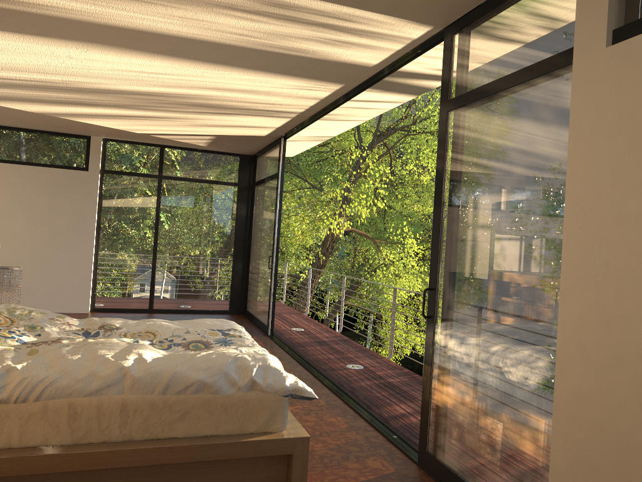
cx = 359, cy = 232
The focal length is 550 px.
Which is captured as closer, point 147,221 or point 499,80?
point 499,80

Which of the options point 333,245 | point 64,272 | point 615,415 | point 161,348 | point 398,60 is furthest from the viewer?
point 333,245

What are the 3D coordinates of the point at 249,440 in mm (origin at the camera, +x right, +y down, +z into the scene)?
(-518, 973, 2591)

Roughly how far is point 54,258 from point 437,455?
661 centimetres

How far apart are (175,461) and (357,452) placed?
1.15 m

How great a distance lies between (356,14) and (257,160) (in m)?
5.72

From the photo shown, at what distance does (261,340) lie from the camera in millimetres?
6570

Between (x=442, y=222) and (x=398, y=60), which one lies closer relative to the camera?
(x=442, y=222)

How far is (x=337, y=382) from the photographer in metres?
4.80

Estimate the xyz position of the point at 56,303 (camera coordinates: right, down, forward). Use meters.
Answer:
(-4.17, 0.97, 7.61)

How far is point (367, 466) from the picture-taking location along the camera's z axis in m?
3.05

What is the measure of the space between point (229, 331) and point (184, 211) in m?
5.15

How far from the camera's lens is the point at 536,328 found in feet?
7.48

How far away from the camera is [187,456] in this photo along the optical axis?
2492 mm

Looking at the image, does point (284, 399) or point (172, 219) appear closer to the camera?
point (284, 399)

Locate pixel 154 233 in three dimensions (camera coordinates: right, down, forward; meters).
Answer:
(-3.03, 0.02, 8.17)

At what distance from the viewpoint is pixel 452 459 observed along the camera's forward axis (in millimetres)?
2795

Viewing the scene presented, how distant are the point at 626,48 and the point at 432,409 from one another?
79.2 inches

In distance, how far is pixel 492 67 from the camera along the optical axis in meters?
2.70

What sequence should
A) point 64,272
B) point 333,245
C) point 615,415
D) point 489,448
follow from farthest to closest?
point 333,245 → point 64,272 → point 489,448 → point 615,415

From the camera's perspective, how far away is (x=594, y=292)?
196 cm

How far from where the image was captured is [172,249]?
8.25 m

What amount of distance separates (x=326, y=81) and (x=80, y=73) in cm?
168
